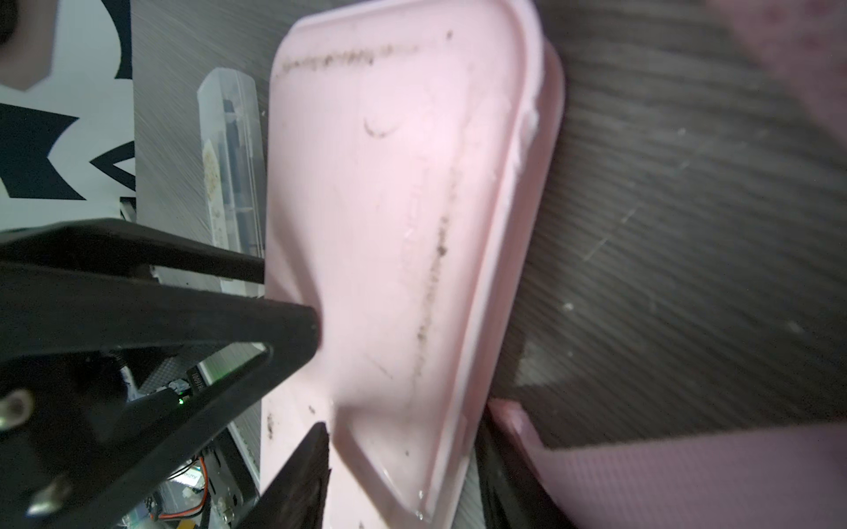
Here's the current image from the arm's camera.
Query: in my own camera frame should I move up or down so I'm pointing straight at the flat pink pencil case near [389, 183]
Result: Direction: up.
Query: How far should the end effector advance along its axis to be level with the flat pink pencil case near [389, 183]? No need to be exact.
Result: 7 mm along the approach axis.
